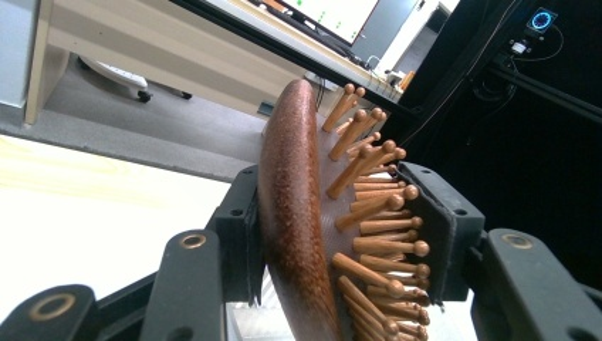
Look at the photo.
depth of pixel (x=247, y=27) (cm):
90
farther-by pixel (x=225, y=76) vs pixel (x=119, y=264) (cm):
106
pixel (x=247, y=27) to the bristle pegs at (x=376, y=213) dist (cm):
93
